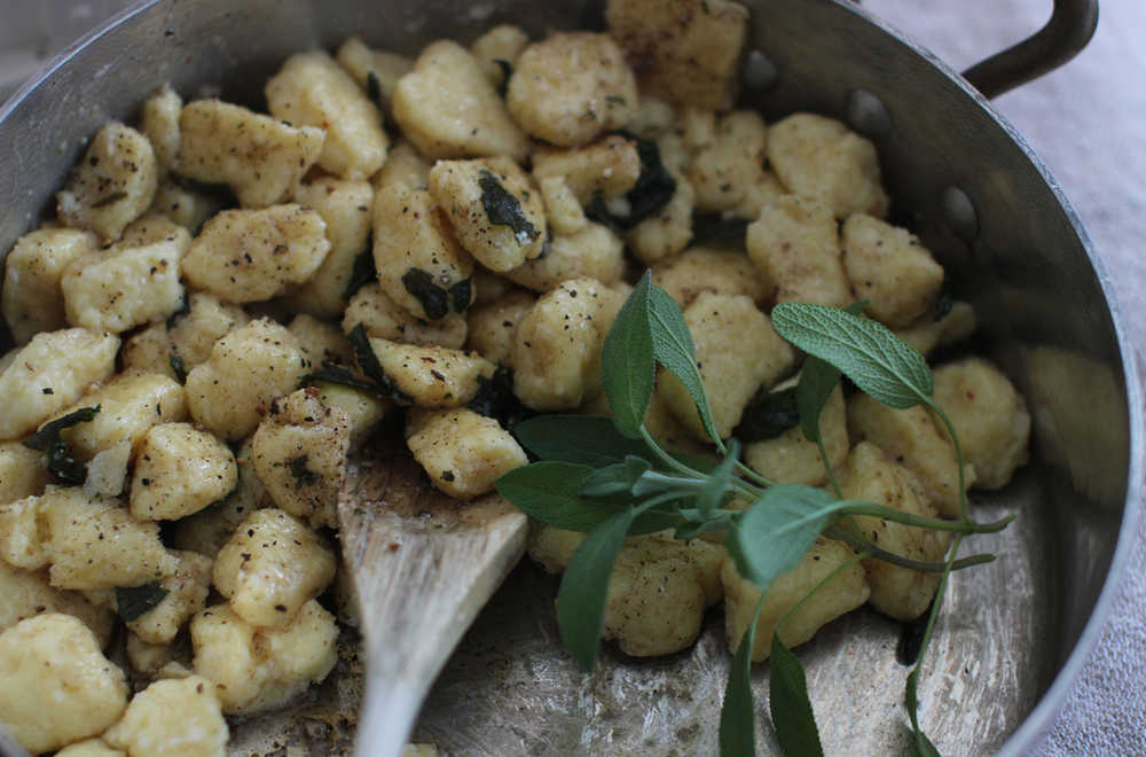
Give an estimate of the overall length of the small dumpling piece at pixel (894, 536). Measure in centimetres. Answer: 3.7
For this image, determine the depth of the sage leaf at pixel (565, 499). Measure in centimetres. Answer: 29.7
What width must the gripper clear to close on the green herb garnish at pixel (60, 447)? Measure in centimetres. Answer: 1.3
